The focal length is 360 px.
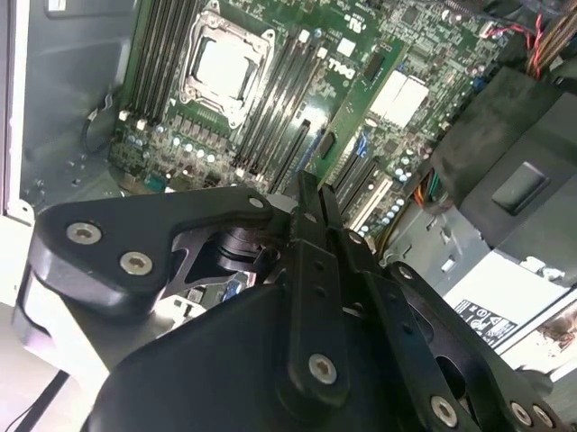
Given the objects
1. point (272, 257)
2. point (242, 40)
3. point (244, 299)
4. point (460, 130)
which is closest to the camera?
point (244, 299)

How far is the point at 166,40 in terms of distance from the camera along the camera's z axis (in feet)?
1.102

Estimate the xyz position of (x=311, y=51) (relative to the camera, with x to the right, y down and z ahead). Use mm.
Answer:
(22, -148, 326)

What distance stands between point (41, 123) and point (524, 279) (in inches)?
14.79

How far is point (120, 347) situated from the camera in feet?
0.223

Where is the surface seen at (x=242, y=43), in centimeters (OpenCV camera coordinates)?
(-4.1, -15.6, 32.6)

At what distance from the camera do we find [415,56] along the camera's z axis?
0.318 meters

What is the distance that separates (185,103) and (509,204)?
30.6 cm

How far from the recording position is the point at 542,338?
46.1 centimetres

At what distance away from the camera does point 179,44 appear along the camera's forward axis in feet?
1.106

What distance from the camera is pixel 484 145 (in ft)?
0.857

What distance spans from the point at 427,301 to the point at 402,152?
0.279 metres

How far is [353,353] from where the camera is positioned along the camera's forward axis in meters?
0.083

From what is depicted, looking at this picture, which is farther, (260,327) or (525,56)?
(525,56)

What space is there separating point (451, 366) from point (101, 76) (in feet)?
1.186

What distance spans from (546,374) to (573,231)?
1.393ft

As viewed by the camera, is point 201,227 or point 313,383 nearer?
point 313,383

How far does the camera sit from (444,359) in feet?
0.333

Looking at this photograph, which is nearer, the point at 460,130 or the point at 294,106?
the point at 460,130

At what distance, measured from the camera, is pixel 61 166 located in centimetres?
32.8

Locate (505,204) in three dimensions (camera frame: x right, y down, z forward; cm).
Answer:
(14.7, -0.6, 23.9)

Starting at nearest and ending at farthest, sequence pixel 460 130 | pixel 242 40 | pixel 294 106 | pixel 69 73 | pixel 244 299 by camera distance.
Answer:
1. pixel 244 299
2. pixel 69 73
3. pixel 460 130
4. pixel 242 40
5. pixel 294 106

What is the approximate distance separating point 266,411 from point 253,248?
0.062 metres
